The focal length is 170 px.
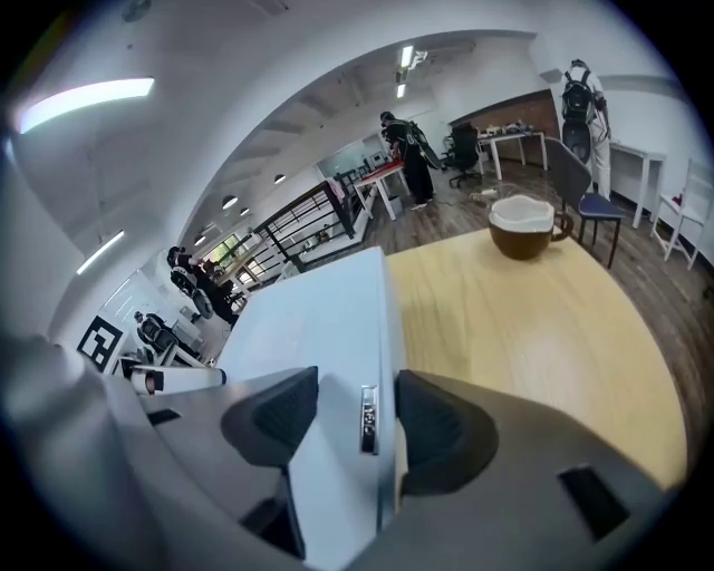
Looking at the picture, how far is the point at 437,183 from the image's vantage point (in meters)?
3.33

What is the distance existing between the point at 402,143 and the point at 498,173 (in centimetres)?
182.3

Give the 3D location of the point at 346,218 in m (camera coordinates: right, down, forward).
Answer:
(-0.195, -1.045, 2.421)

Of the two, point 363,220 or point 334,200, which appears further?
point 363,220

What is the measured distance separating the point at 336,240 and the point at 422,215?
1473 millimetres

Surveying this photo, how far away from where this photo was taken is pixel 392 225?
248.2 centimetres

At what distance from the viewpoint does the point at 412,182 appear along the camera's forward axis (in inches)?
94.54

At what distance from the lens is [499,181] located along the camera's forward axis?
2.17 metres

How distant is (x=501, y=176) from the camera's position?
214.1 centimetres

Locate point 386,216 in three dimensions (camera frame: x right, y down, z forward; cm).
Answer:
(49.4, -128.1, 290.3)

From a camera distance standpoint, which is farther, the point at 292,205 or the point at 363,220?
the point at 363,220

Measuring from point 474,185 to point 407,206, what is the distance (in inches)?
51.87

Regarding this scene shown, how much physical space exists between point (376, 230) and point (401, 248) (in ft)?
2.98

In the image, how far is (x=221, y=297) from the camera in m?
2.15

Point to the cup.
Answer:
[524, 230]

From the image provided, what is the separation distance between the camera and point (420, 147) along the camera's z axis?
2.01 m

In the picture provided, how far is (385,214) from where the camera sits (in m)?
3.05
